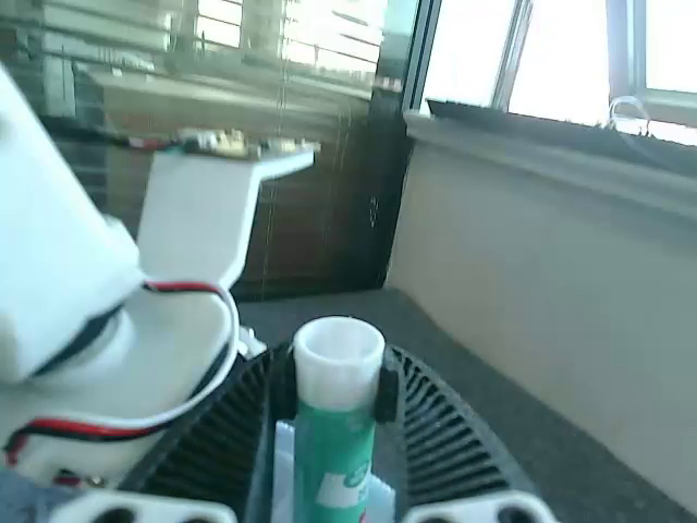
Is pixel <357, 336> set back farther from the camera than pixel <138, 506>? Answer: yes
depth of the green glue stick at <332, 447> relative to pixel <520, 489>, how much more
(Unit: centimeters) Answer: The depth of the green glue stick at <332, 447> exceeds that of pixel <520, 489> by 3.8 cm.
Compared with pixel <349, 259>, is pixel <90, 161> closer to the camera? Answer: yes
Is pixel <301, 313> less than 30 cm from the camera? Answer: no
